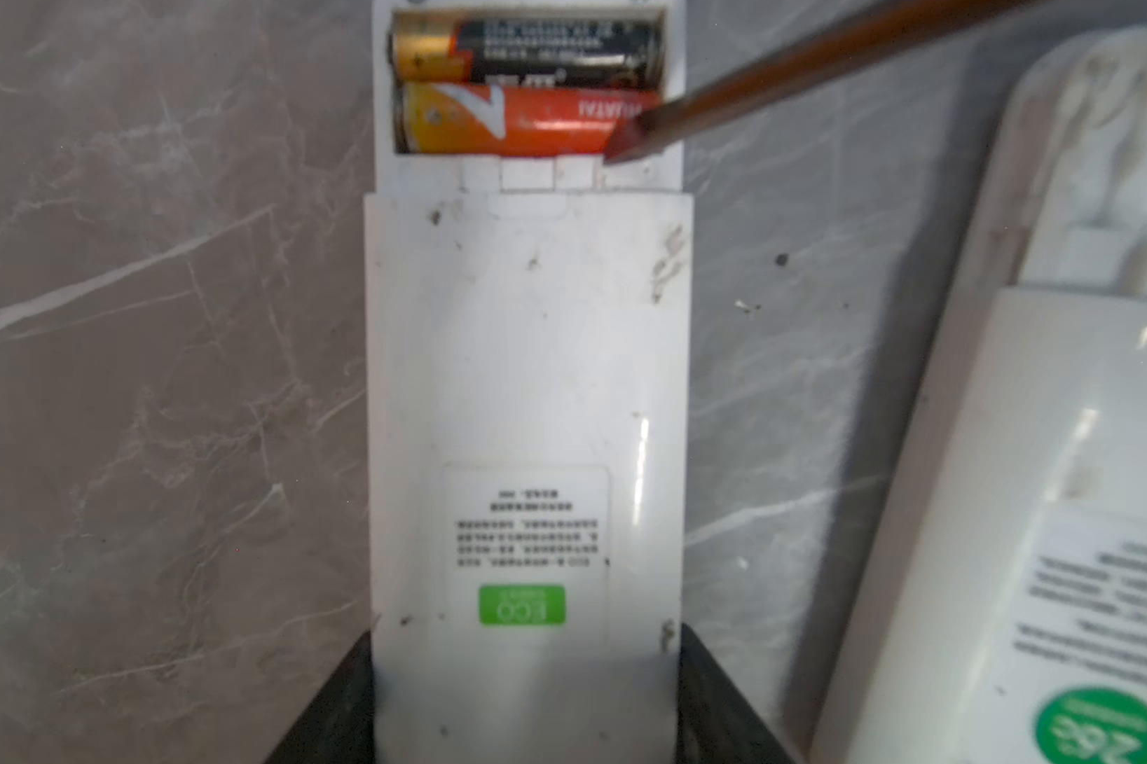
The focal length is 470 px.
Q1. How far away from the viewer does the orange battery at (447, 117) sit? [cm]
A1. 7.6

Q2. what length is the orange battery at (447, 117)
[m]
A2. 0.036

